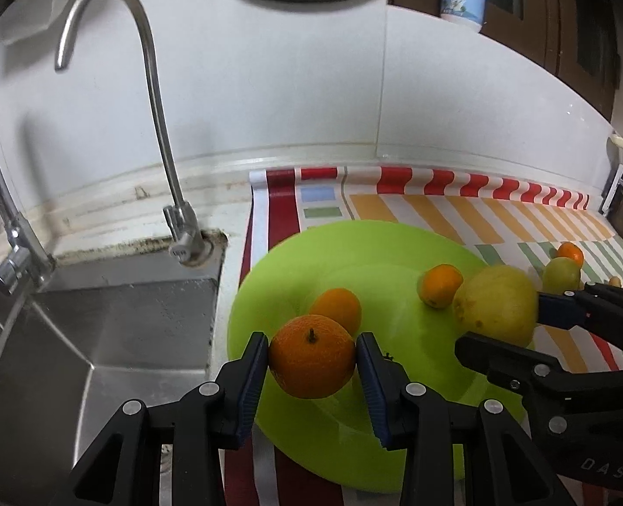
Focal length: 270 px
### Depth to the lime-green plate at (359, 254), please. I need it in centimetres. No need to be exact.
23 cm

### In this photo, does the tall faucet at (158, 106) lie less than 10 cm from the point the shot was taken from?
no

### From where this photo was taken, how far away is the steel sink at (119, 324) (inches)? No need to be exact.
11 in

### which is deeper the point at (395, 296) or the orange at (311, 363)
the point at (395, 296)

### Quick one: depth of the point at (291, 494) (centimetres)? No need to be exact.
9 cm

